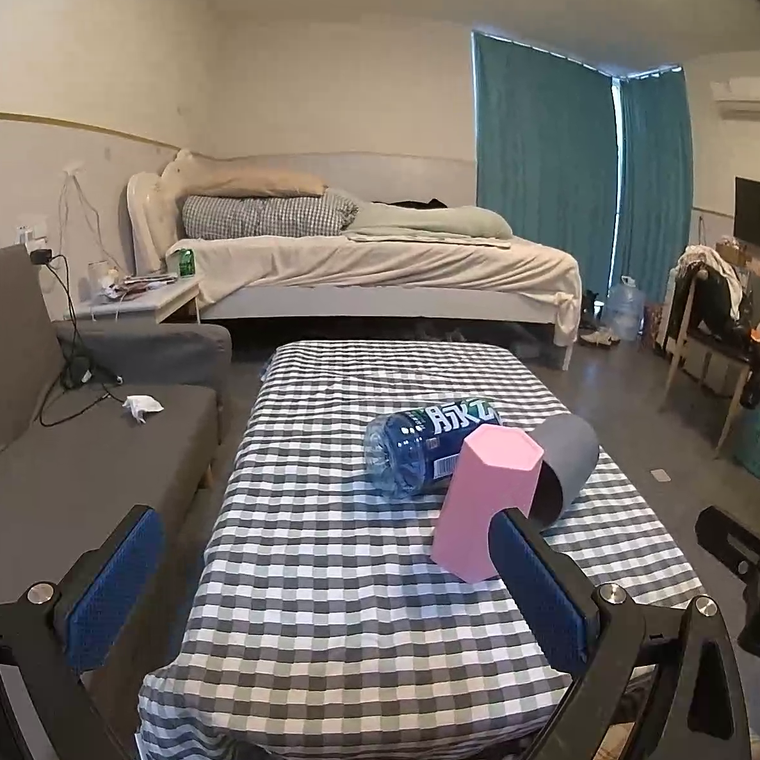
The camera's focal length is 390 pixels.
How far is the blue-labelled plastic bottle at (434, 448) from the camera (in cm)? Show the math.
True span ≈ 6.2 cm
Endpoints: (425, 407), (442, 481)
Span in pixels = √((442 − 425)² + (481 − 407)²) = 76 px
Distance = focal length × true span / span in pixels = 390 × 6.2 / 76 = 31.8 cm
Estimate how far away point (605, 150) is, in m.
2.461
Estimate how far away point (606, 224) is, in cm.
280.2
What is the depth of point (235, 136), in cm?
263.4
